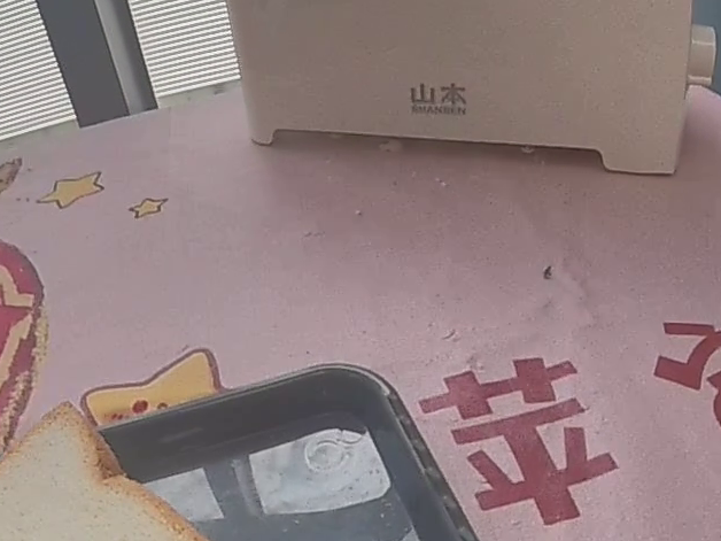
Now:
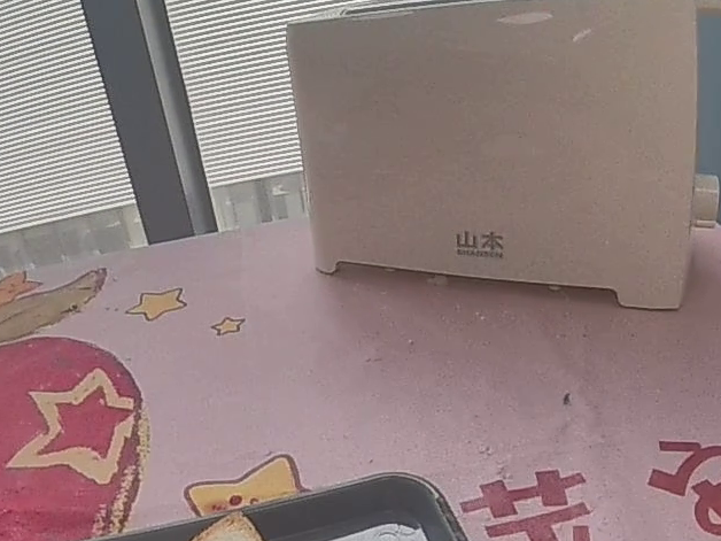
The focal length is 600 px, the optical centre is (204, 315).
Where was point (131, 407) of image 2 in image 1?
[30, 304]
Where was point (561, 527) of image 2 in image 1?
[549, 430]
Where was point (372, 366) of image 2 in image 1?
[312, 242]
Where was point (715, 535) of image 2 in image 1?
out of view
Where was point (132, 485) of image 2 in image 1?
[22, 394]
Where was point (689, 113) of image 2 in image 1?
out of view
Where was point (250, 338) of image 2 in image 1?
[173, 219]
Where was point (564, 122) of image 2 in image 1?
out of view
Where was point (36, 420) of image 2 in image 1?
out of view
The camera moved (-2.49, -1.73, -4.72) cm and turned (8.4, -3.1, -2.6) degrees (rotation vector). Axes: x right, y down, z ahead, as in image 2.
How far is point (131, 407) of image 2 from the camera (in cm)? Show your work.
Match in image 1: (30, 304)
Lens distortion: small
With the camera's turn undone = (30, 304) rotated by (-8.4, 3.1, 2.6) degrees = (62, 385)
Shift in x = 62 - 131 = -69 px
Pixels from centre = 62 - 204 = -142 px
Depth = (focal length × move right - pixels from centre × move ahead) / shift = (600 × (-2.49) - (-142) × (-4.72)) / (-69) = (-1494 - 670.24) / (-69) = -2164.24 / (-69) = 31.4 cm
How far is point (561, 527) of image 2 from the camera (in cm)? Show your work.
Match in image 1: (549, 430)
Lens distortion: too large to triangulate
Depth by eye ≈ 18.4 cm
